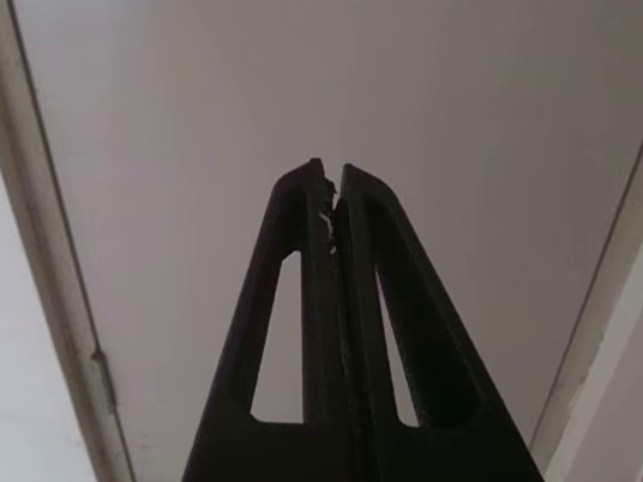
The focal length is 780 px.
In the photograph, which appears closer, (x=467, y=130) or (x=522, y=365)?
(x=467, y=130)

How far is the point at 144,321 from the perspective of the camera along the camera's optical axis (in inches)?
31.55

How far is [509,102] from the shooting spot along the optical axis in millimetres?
635

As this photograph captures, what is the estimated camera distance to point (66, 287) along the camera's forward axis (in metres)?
0.76

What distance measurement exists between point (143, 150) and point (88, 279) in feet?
0.57

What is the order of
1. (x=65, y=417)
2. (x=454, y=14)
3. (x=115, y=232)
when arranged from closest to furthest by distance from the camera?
(x=454, y=14) < (x=115, y=232) < (x=65, y=417)

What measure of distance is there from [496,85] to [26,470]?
0.71 metres

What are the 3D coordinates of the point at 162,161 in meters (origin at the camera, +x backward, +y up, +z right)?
(-0.663, 0.069, -0.138)

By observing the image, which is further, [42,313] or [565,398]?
[565,398]

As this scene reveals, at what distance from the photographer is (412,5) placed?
0.57 metres

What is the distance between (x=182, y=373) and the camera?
0.86 meters

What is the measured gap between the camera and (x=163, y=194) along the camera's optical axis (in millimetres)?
688

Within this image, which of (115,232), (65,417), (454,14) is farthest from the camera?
(65,417)

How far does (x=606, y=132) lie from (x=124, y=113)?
1.308 ft

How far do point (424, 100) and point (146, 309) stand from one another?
0.35 m

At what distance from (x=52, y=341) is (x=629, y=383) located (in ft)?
1.94

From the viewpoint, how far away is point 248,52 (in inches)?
23.41

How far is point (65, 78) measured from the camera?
23.78 inches

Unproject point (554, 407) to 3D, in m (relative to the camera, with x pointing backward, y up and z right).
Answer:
(-0.913, -0.189, 0.265)

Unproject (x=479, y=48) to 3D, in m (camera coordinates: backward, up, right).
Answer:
(-0.602, 0.148, 0.120)

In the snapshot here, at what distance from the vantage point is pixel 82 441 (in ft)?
2.93

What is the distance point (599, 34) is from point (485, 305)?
301 millimetres
